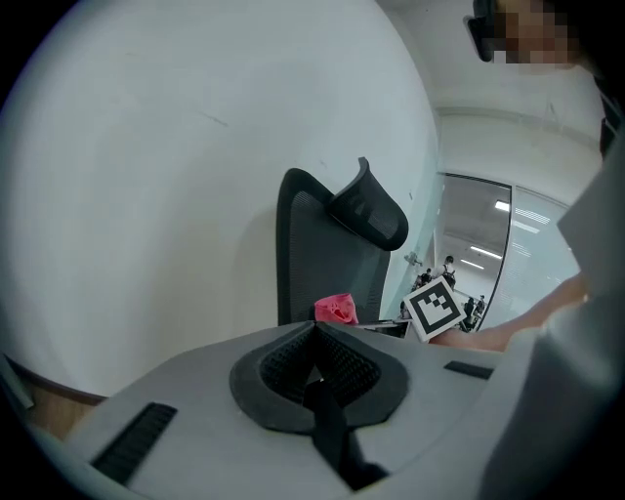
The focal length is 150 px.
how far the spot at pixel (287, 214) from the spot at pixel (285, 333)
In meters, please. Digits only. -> 0.21
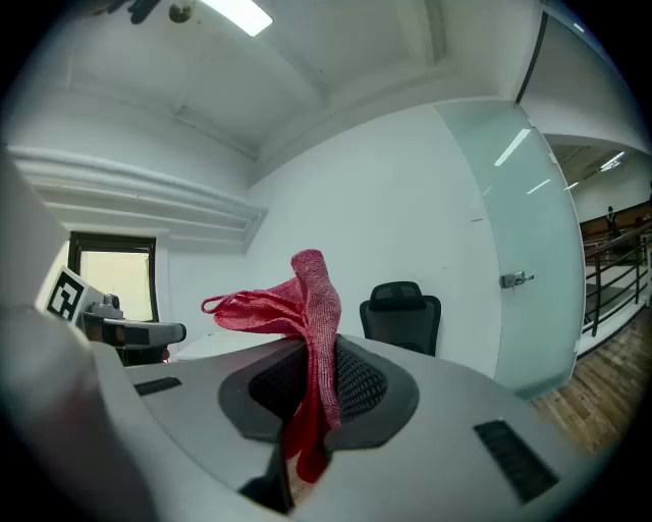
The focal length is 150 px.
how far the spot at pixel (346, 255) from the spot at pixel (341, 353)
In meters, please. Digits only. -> 1.15
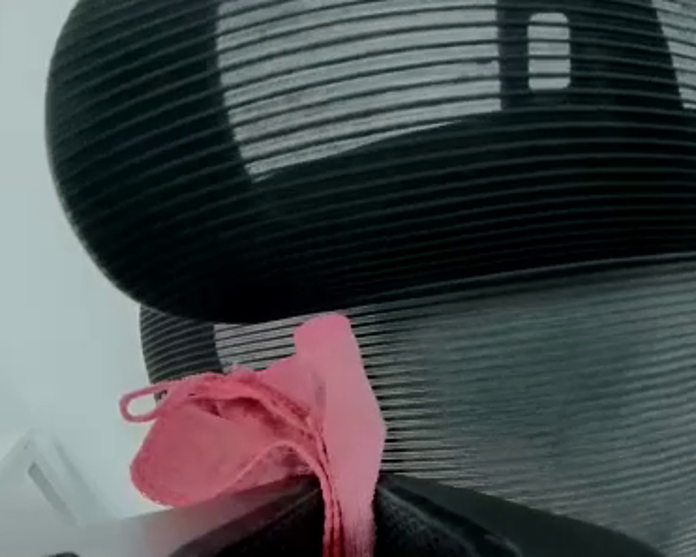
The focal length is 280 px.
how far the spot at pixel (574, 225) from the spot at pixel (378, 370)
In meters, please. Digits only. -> 0.09
